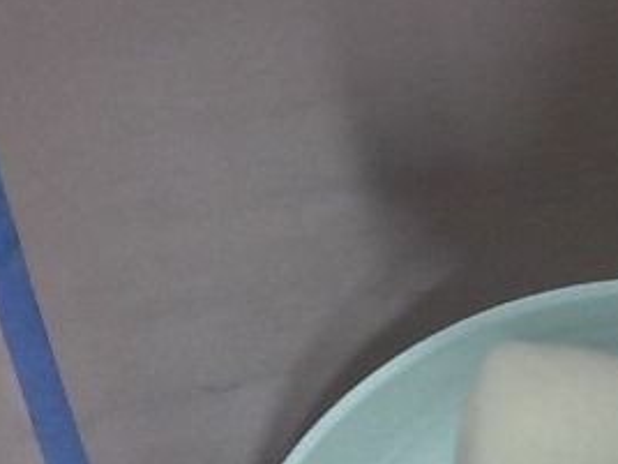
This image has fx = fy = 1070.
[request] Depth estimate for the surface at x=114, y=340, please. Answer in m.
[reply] About 0.261 m.
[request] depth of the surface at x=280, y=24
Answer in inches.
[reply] About 9.5 in.
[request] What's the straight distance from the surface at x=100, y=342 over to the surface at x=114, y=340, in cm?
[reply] About 0.3 cm.
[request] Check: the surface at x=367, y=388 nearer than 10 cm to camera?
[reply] No.
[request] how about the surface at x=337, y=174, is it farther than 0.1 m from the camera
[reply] Yes.
